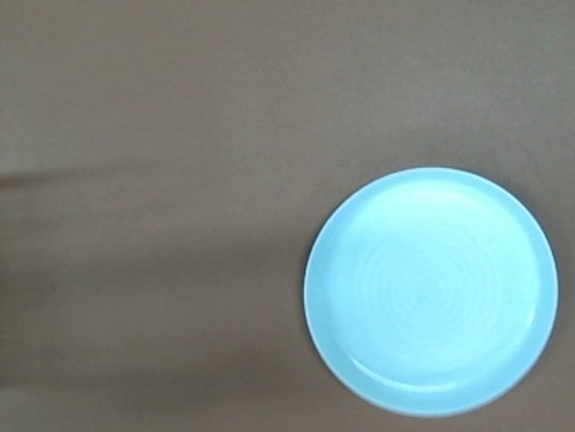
Input: Distance of the plate near (x=429, y=291) from the lens? In centimeters, please. Reply in plain English.
Output: Estimated at 48.1 centimetres.
Input: If I'm looking through this camera, how far away is pixel (x=409, y=63)? In centimeters, please. Reply in plain English.
Output: Somewhere near 47.8 centimetres.
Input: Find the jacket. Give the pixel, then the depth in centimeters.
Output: I can't tell, because I don't see any jacket.
Input: I'd like the distance from the camera to pixel (x=78, y=20). In centimeters, please. Reply in plain English.
Output: 50.8 centimetres.
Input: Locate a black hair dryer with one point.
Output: I can't see the black hair dryer here.
